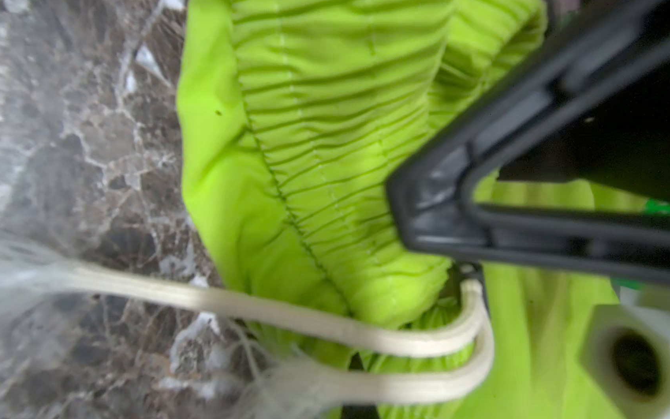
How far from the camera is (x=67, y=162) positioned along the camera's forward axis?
7.1 cm

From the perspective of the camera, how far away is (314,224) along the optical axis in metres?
0.091

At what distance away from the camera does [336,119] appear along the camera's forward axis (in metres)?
0.083

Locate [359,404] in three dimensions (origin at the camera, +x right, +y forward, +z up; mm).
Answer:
(6, 68, -47)

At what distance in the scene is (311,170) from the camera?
3.47 inches

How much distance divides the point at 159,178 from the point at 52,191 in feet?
0.083

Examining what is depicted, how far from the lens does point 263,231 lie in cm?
9.1

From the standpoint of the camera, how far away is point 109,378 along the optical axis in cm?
7.5

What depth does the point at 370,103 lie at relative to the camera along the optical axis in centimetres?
8.2

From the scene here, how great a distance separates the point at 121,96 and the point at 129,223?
3.6cm

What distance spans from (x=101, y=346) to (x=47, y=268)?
0.025 m

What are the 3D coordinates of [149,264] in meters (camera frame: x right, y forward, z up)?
(-0.059, 0.081, -0.016)

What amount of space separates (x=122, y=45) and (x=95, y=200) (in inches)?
1.76

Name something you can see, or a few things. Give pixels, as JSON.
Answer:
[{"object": "white drawstring", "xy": [276, 311]}]

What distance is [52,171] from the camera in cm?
6.9

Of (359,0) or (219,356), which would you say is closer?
(359,0)
